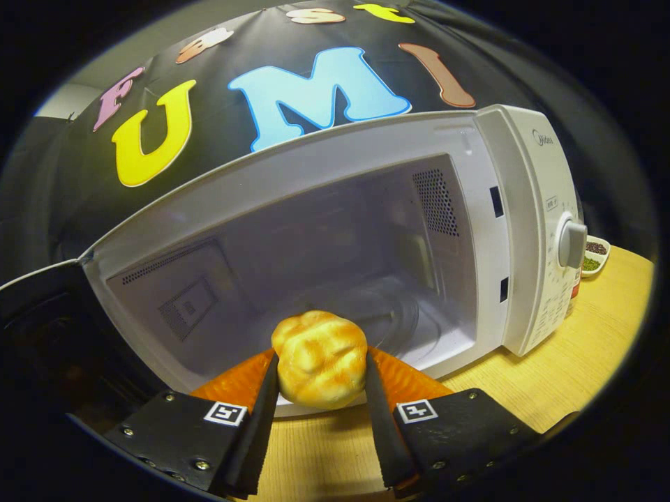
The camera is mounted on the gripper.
i need the depth for the golden bun at (319, 359)
A: 6.1 cm
B: 10.9 cm
B
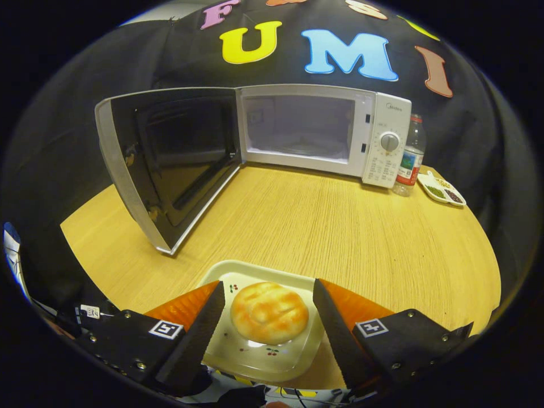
i need the depth for the wooden table at (333, 226)
A: 50.0 cm
B: 28.6 cm
B
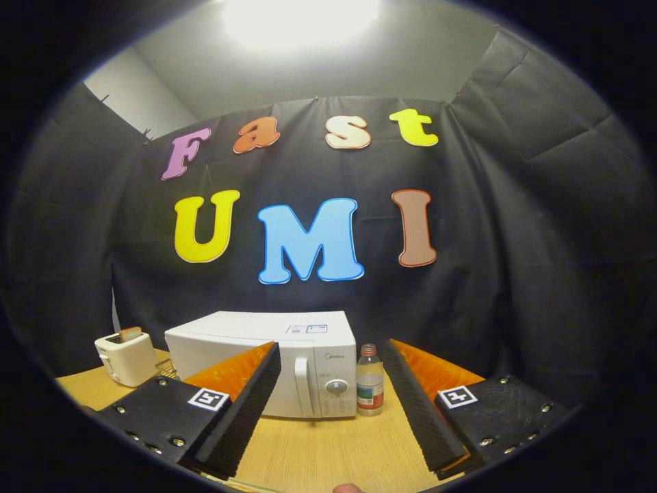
i need the depth for pixel (296, 104)
A: 122.6 cm
B: 86.6 cm
B
